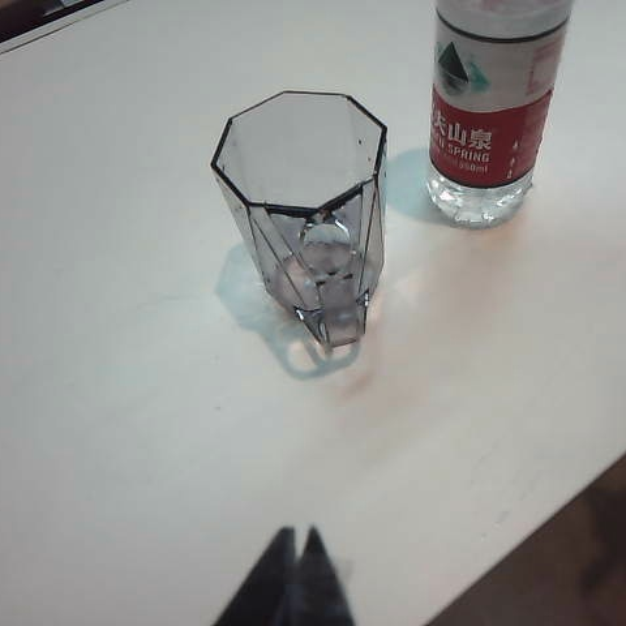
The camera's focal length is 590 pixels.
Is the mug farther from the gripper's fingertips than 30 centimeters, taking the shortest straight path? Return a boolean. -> false
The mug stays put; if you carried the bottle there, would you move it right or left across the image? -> left
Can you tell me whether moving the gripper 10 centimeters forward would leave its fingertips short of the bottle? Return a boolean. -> true
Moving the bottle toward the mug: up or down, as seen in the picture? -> down
